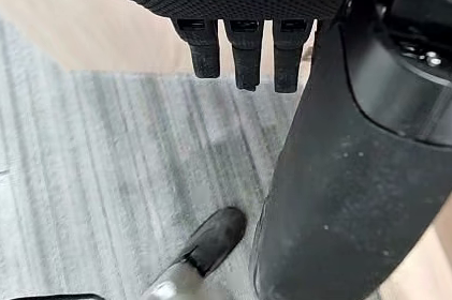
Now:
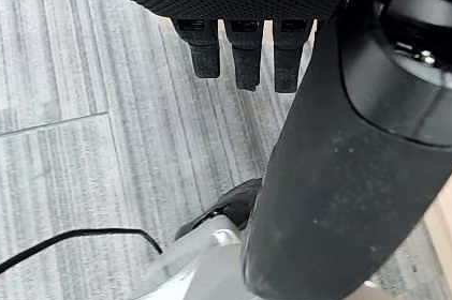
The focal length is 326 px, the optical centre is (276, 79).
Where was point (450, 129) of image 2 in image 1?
on the gripper
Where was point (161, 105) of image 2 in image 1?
[72, 158]
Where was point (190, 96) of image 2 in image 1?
[106, 146]
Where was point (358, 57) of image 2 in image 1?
on the gripper
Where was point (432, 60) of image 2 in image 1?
on the gripper
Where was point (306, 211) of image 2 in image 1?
on the gripper
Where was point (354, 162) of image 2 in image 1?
on the gripper
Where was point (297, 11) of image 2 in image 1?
on the gripper
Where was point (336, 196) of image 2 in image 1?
on the gripper
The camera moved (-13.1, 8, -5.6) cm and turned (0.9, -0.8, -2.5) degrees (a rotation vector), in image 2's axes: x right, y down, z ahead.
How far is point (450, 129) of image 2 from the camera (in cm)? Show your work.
In image 1: it moves with the camera, so can't triangulate
Estimated depth ~ 5.9 cm
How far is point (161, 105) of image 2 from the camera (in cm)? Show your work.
In image 1: (72, 158)
Lens distortion: small
Without the rotation = (72, 158) rotated by (-0.9, 0.8, 2.5) degrees = (74, 154)
Parallax in x = 74 - 161 = -87 px
Pixels from centre = 74 - 276 = -202 px
Depth = (focal length * move right - pixels from centre * move ahead) / parallax = (326 * (-13.1) - (-202) * (-5.6)) / (-87) = (-4270.6 - 1131.2) / (-87) = -5401.8 / (-87) = 62.1 cm
